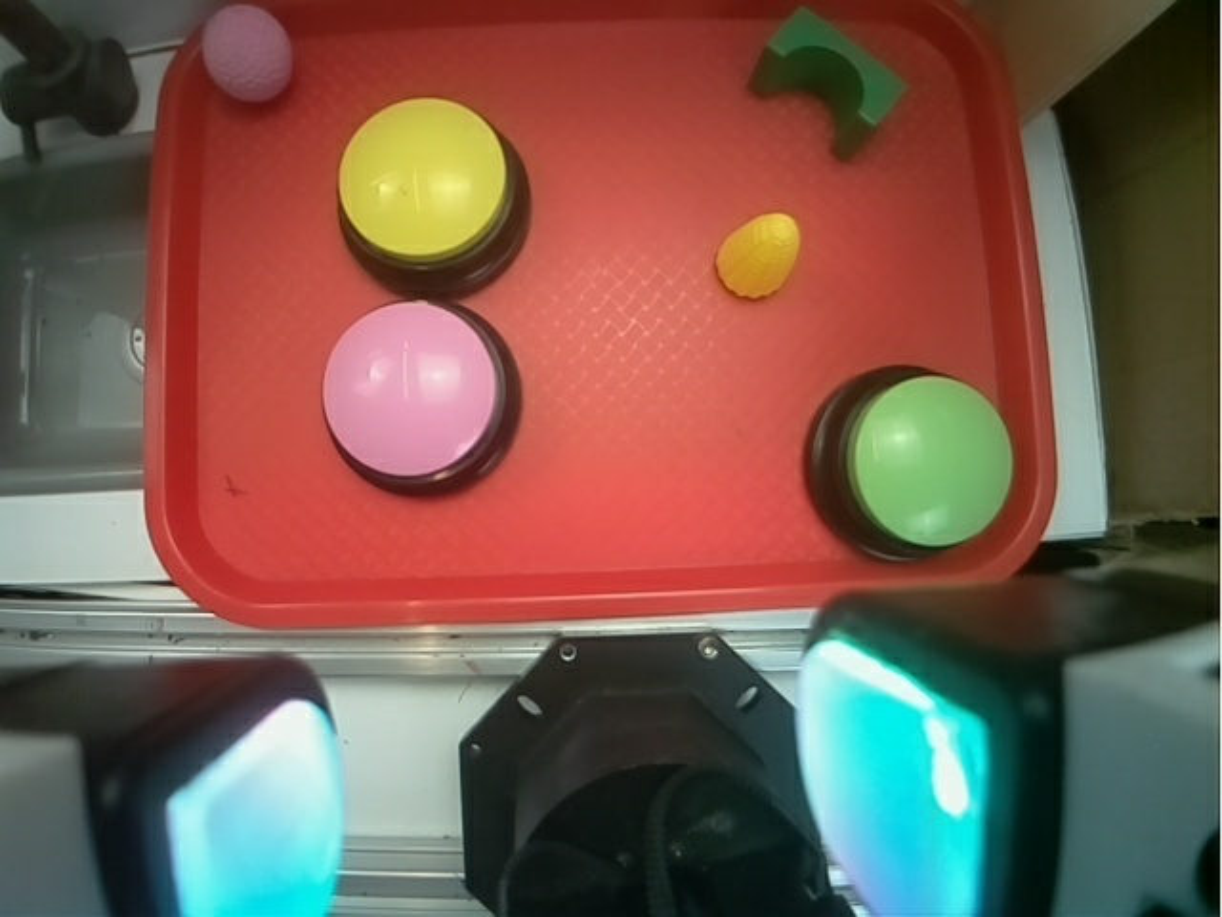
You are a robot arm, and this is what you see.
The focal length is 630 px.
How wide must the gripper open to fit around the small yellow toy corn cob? 0.041m
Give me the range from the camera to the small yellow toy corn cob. 0.265m
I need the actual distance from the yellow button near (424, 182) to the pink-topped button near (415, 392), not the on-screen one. 0.087m
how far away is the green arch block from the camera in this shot 0.277m
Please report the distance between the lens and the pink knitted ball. 0.267m
